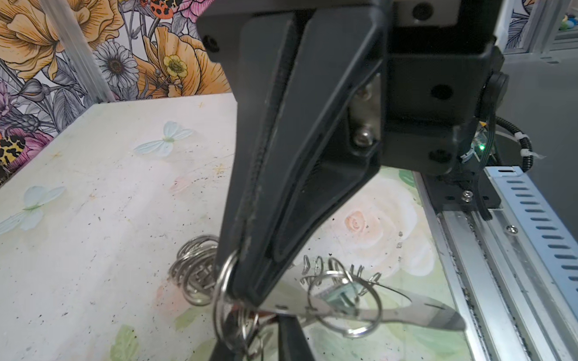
i need the depth for the point at x=69, y=119
Round it. Tell me briefly. 0.69 meters.
Next: depth of the point at x=65, y=127 minus depth of the point at x=559, y=79. Round it. Tell me briefly. 0.15 meters more distance.
So how far away from us is the point at x=364, y=244 in this picture? Round it. Tell me briefly. About 0.35 meters.
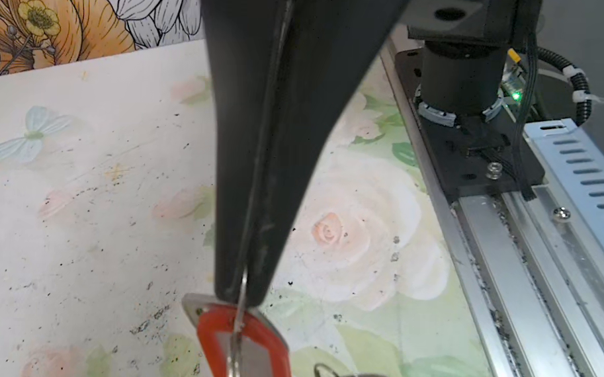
i need the depth for the point at x=560, y=79
Round it. Tell me briefly. 0.45 meters.
Next: depth of the point at x=108, y=215 minus depth of the point at x=406, y=356. Round it. Tell me briefly. 0.11 meters more distance.
So how far away from us is the point at x=22, y=122 in this picture? Round it. Tell me briefly. About 0.52 meters.
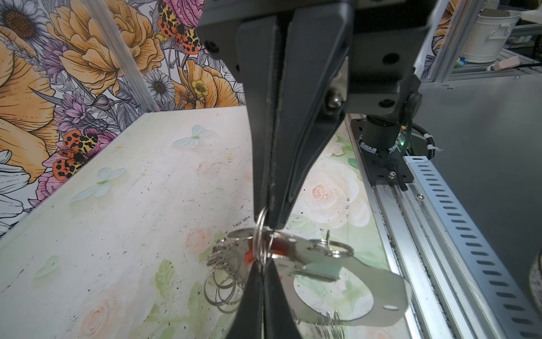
i need the depth for the point at x=95, y=196
Round it. Tell me briefly. 0.43 meters.
So how far away from us is the point at x=116, y=265 in this picture? Round it. Tell me briefly. About 0.31 meters.
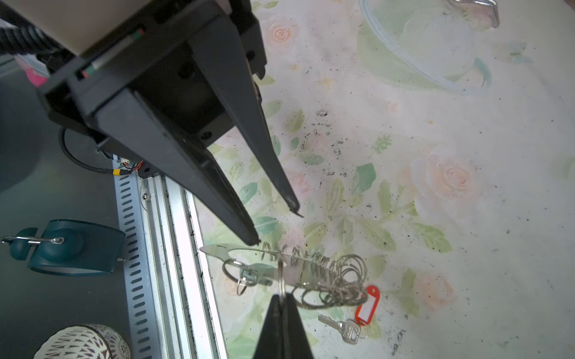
i need the depth for the point at x=444, y=262
Round it. Tell me briefly. 0.27 meters.
So how far away from us is the point at x=517, y=265 in this picture? Round it. Tell me briefly. About 0.26 meters.
